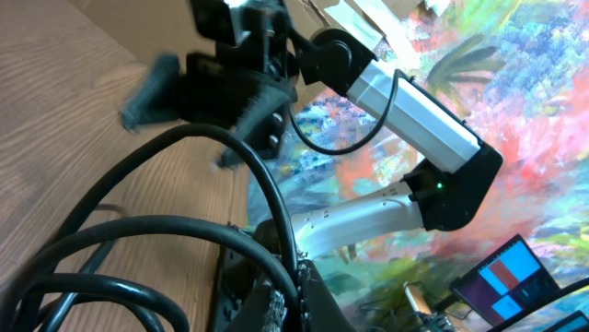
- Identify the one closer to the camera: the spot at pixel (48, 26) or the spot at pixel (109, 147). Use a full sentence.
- Looking at the spot at pixel (48, 26) and the spot at pixel (109, 147), the camera sits closer to the spot at pixel (109, 147).
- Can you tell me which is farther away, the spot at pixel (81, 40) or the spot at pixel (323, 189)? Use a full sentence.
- Of the spot at pixel (81, 40) and the spot at pixel (323, 189), the one sitting further away is the spot at pixel (323, 189).
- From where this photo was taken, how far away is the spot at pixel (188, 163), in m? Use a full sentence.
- The distance from the camera to the spot at pixel (188, 163) comes out to 0.690 m.
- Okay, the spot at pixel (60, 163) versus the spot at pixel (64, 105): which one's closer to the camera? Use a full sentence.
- Between the spot at pixel (60, 163) and the spot at pixel (64, 105), the one closer to the camera is the spot at pixel (60, 163).
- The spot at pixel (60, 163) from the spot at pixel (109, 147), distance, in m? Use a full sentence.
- The direct distance between the spot at pixel (60, 163) and the spot at pixel (109, 147) works out to 0.102 m.
